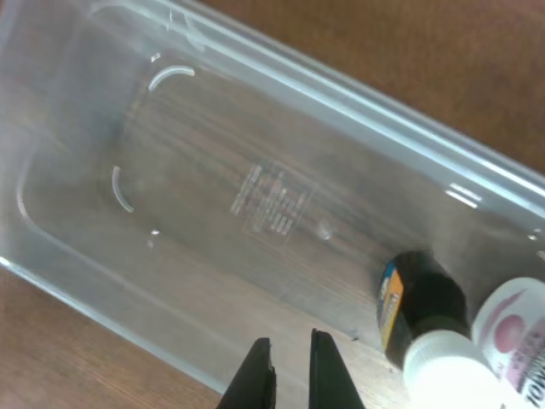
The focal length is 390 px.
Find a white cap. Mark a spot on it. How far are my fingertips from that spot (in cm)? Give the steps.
Where the fingertips would meet: at (274, 359), depth: about 9.5 cm
White cap: at (451, 381), depth: about 14.6 cm
Ahead = object depth - fingertip depth = 14.6 - 9.5 = 5.1 cm
Right of the fingertips: about 6.7 cm
Down from the fingertips: about 2.8 cm
Total distance = sqrt(ahead^2 + right^2 + down^2) = sqrt(5.1^2 + 6.7^2 + 2.8^2) = 8.9 cm
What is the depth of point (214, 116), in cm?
24.4
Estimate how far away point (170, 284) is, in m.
0.263
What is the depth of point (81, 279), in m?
0.187
